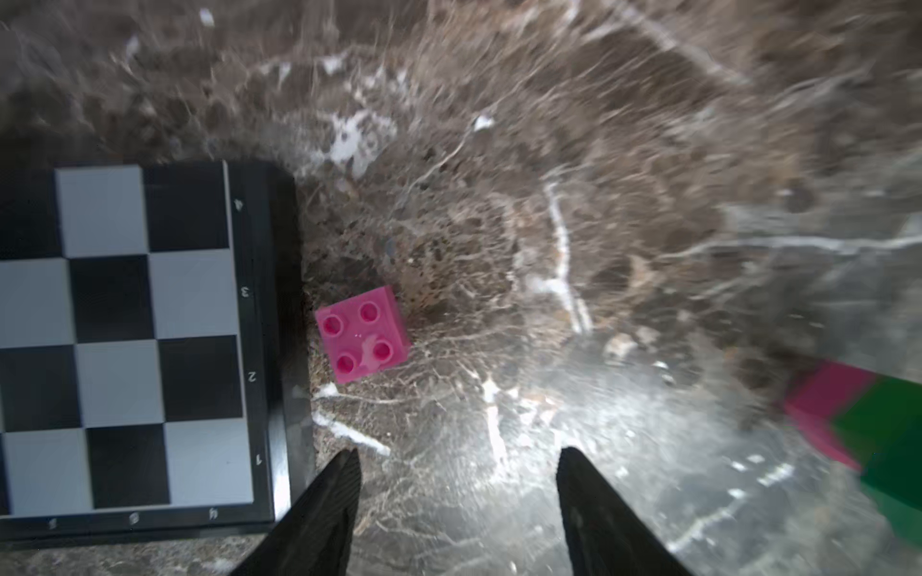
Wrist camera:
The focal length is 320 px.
Hey, how wide's the pink brick @ <363, 332>? No need to be exact.
Answer: 0.03 m
Between the pink brick @ <363, 332> and the black-and-grey checkered board @ <126, 438>, what's the distance? No need to be exact.
Answer: 0.10 m
